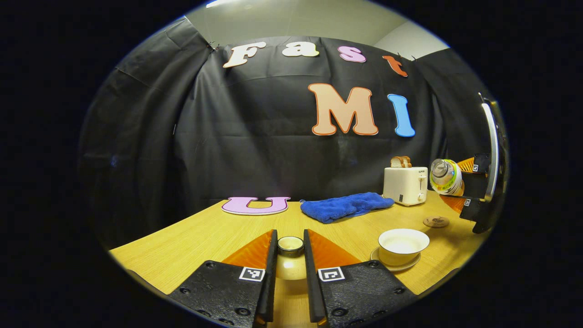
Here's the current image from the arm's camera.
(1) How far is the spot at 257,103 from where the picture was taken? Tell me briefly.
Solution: Somewhere near 69.3 centimetres.
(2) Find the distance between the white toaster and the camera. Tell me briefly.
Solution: The camera is 44.9 centimetres from the white toaster.
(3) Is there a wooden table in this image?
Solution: Yes
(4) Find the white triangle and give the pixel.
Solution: I don't see any white triangle in this image.
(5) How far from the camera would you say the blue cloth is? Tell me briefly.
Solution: Close to 42.4 centimetres.
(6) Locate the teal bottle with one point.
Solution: This image doesn't seem to have a teal bottle in it.
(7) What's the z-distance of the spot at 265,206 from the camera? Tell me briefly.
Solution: The camera is 58.6 centimetres from the spot at 265,206.
